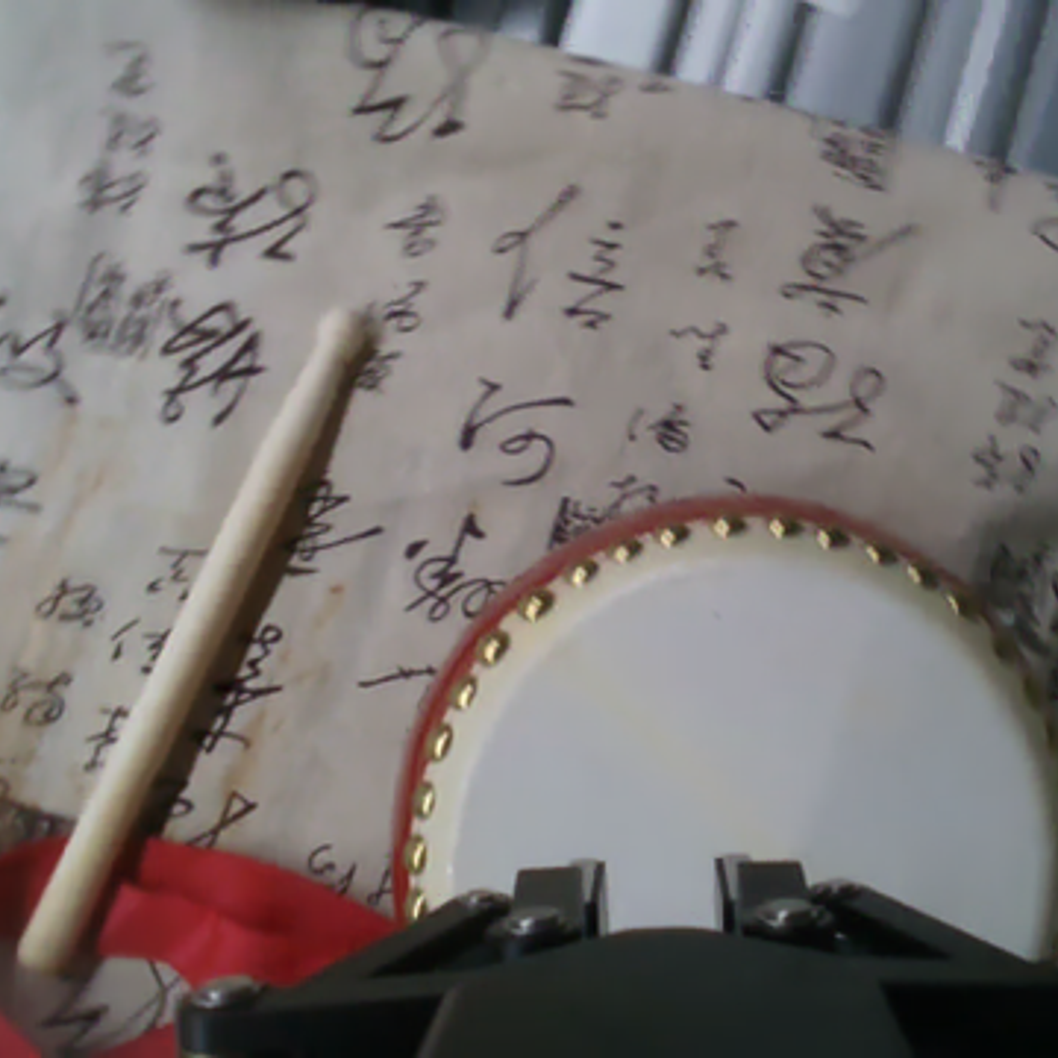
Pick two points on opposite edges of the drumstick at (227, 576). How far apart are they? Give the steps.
True span ≈ 22.5 cm
Edge pixels: (33, 969), (356, 316)
Span in pixels = √((356 - 33)² + (969 - 316)²) = 729 px
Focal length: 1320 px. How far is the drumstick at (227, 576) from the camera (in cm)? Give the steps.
Depth = focal length · true span / span in pixels = 1320 · 22.5 / 729 = 40.7 cm
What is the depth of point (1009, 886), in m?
0.318
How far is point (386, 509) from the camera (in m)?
0.433
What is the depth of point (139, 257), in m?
0.436
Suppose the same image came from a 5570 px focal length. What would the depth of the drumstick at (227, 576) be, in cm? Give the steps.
Depth = focal length · true span / span in pixels = 5570 · 22.5 / 729 = 171.9 cm
